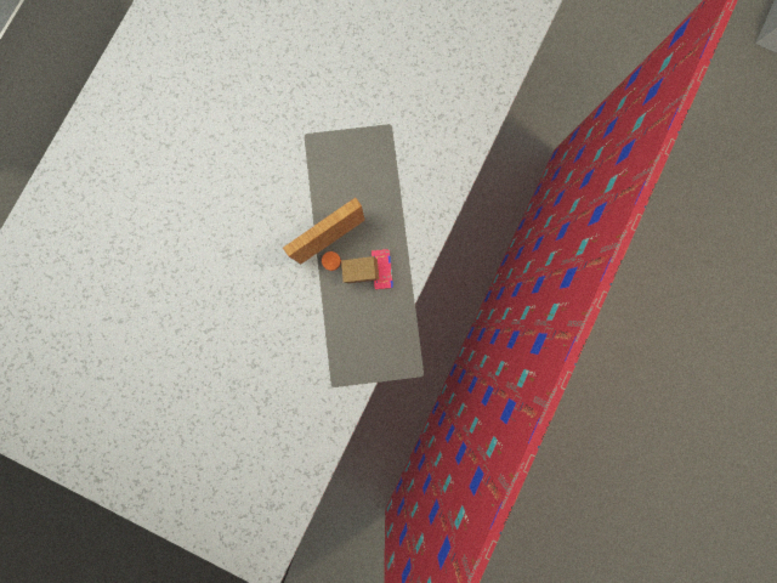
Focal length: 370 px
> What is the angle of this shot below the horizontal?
86°
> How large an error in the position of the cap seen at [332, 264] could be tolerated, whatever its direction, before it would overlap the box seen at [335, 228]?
0.6 inches
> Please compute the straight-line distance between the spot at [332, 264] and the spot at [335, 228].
3.9 inches
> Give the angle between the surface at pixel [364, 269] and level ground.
13°
